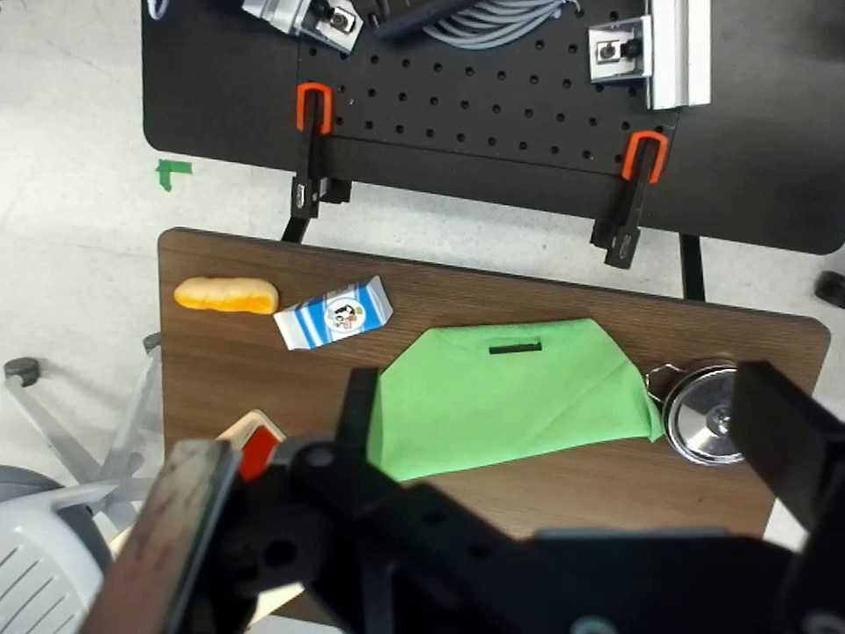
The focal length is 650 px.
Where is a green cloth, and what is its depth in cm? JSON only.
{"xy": [511, 392], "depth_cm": 63.1}
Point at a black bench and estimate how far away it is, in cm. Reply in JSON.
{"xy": [784, 158], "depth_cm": 51.5}
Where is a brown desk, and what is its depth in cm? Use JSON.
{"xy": [238, 365], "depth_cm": 66.6}
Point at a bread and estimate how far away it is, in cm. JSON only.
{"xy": [227, 295], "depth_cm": 61.7}
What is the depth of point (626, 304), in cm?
58.5
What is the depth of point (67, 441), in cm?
137.7
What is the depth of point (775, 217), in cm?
53.0
